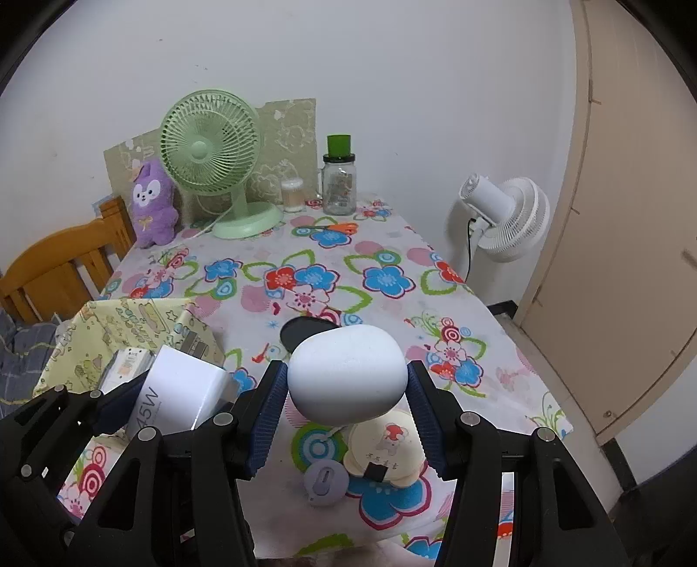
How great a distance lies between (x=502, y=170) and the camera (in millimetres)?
759

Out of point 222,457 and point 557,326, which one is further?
point 557,326

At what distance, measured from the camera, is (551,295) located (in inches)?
40.19

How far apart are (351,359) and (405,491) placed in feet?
0.543

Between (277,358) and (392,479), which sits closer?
(392,479)

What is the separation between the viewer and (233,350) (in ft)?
1.005

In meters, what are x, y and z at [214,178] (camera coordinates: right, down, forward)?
(-0.240, -0.219, 0.414)

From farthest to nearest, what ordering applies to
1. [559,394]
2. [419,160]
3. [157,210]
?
[559,394] > [419,160] > [157,210]

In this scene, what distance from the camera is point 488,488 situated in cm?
4.7

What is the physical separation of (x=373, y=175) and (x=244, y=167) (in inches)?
15.54

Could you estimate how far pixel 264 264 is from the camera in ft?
1.486

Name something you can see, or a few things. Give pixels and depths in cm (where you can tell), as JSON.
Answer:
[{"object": "white standing fan", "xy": [507, 217], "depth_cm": 64.8}, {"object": "counter", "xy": [393, 243], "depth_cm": 50.1}, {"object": "wooden chair", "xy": [56, 266]}]

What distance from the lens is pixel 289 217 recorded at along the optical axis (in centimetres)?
60.2

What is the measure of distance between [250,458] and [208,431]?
16 mm

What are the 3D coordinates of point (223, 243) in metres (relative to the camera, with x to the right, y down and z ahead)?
(-0.261, -0.118, 0.522)

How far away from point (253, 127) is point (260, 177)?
0.852 feet

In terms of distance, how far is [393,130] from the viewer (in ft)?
2.034

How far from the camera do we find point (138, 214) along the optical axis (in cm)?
48.1
